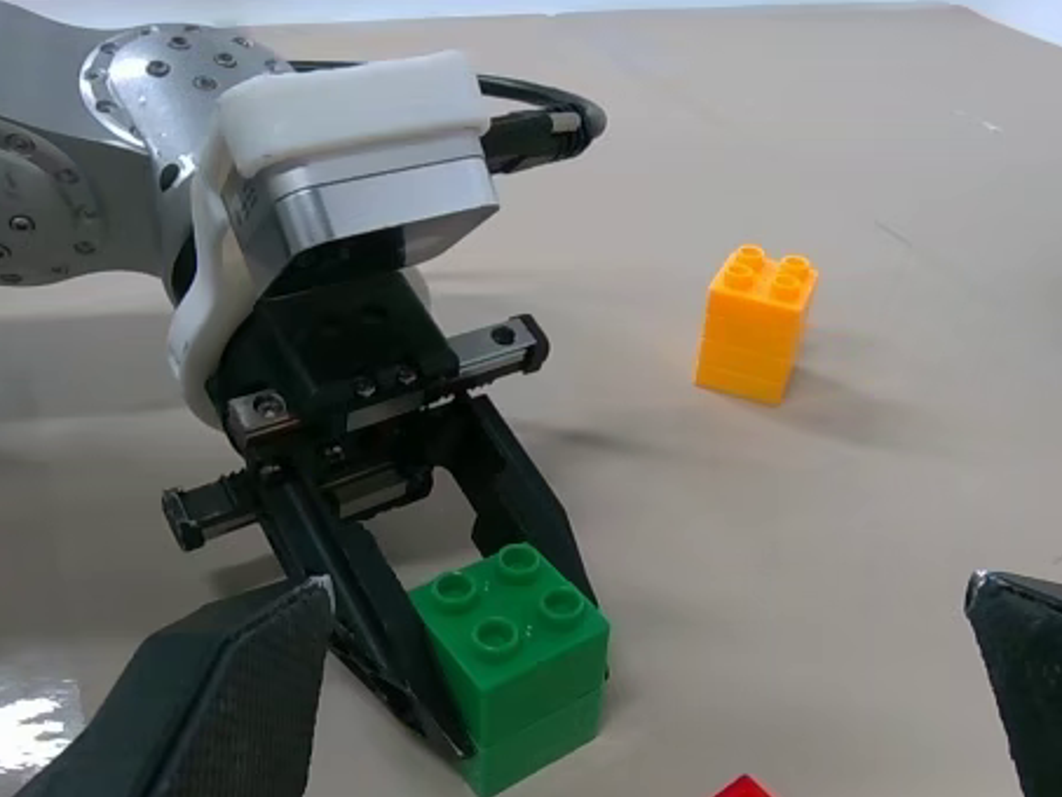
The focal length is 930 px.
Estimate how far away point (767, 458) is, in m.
0.282
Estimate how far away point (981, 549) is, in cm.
25.4
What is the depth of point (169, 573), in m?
0.235
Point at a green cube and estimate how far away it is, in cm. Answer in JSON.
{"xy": [512, 659], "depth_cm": 17.6}
